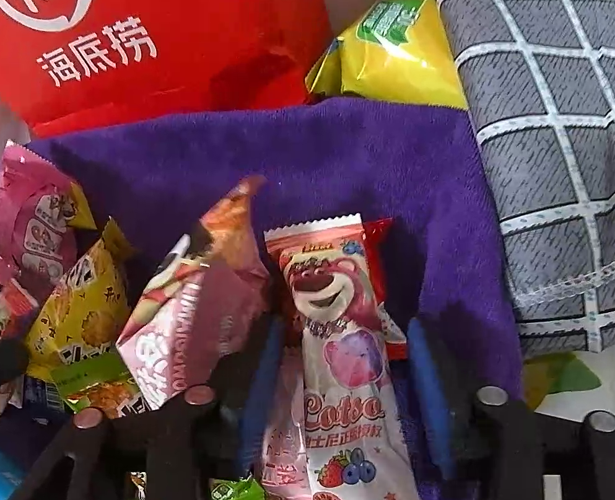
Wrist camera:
What's farther from the viewpoint: the pink bear candy packet @ (x=348, y=380) or the surface at (x=57, y=269)? Answer in a sentence.
The farther one is the surface at (x=57, y=269).
What's the z-distance of the surface at (x=197, y=277) from the camera? Answer in a sentence.
It's roughly 111 millimetres from the lens.
The surface at (x=34, y=105) — depth? Answer in a sentence.
That's 210 millimetres.
I need to know: is the surface at (x=349, y=397) nearer the camera than the surface at (x=95, y=316) is? (Y/N)
Y
